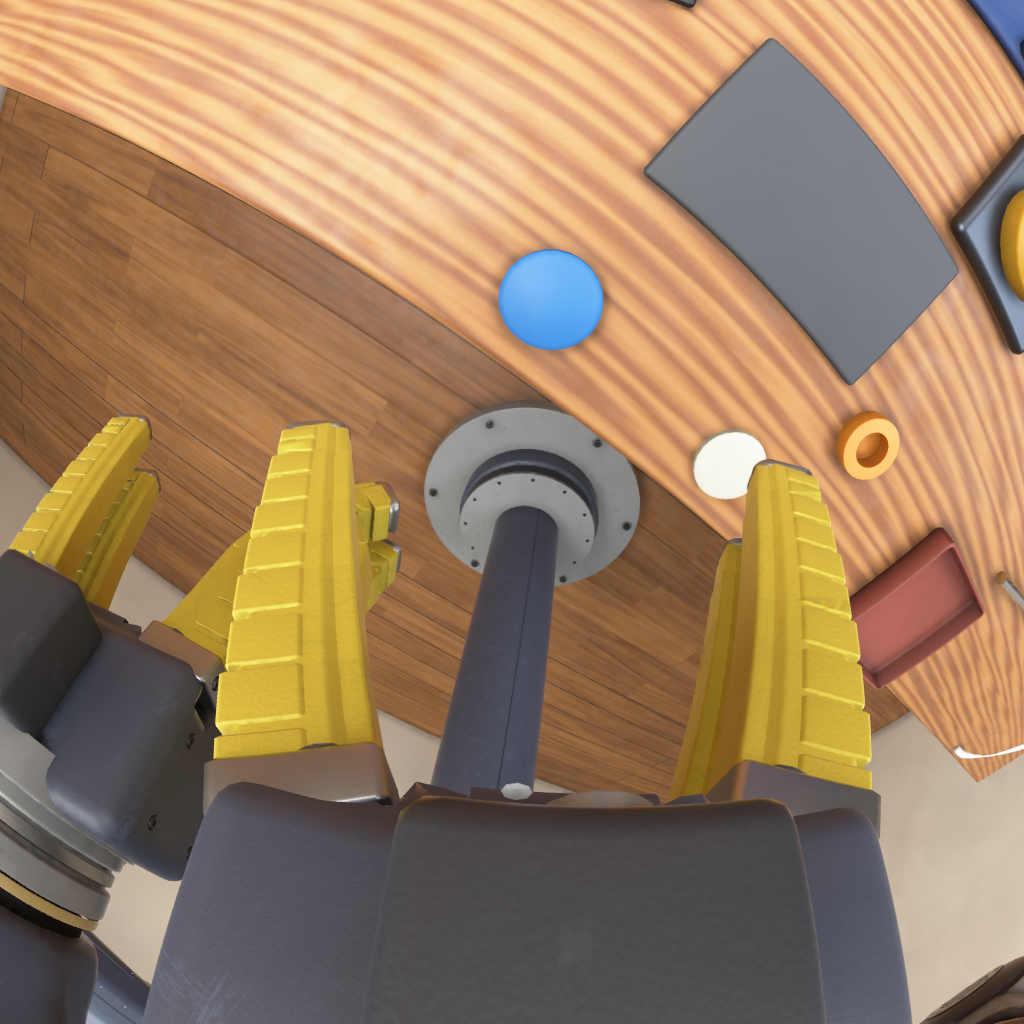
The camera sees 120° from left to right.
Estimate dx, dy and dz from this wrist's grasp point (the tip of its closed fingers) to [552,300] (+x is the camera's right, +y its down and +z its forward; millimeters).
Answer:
(13, -122, 126)

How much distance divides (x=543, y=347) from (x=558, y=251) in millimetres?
61

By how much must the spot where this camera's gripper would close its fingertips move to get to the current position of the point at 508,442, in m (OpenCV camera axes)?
(-0.019, -0.154, 0.960)

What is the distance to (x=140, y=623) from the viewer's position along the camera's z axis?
1.532 meters

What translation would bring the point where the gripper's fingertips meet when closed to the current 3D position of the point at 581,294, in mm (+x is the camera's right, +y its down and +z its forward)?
(30, -125, 122)

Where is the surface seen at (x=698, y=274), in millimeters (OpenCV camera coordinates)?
(114, -145, 259)

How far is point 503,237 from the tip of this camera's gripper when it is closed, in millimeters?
199

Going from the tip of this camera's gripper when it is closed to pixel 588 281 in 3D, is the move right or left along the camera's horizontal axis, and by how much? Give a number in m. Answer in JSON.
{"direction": "right", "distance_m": 0.033}

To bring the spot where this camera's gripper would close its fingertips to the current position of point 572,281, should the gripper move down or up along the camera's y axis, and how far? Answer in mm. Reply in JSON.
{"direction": "up", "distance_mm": 131}

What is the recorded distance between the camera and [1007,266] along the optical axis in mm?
178

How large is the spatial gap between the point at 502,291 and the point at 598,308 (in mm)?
59

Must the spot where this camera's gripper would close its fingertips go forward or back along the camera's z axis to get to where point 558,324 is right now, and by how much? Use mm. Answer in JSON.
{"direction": "forward", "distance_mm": 135}

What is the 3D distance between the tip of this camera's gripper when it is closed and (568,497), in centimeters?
92.1

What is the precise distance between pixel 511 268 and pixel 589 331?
0.200 ft

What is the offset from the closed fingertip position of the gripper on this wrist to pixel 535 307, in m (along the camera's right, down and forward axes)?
(0.003, -0.119, 0.130)

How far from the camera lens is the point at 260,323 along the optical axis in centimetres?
103.7

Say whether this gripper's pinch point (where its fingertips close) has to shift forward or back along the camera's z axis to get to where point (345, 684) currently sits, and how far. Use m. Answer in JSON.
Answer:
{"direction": "back", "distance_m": 0.080}

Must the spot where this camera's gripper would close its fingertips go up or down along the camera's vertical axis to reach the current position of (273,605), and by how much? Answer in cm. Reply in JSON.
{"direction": "down", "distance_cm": 2.0}

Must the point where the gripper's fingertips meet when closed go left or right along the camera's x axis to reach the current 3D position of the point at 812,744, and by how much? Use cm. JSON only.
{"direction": "right", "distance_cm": 3.4}

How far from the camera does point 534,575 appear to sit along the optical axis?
91.8 cm
